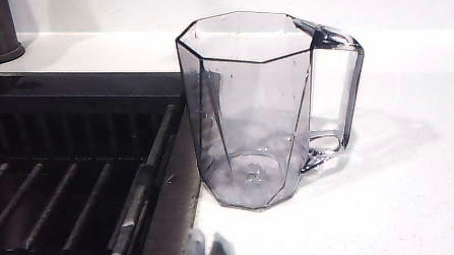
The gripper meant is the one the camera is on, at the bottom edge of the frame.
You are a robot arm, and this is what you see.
the ribbed black drainer rack at 36,198 forward offset from the jaw tips along the tool axis: 20.8 centimeters
the ribbed black drainer rack at 36,198 sideways correction: left 17.4 centimeters
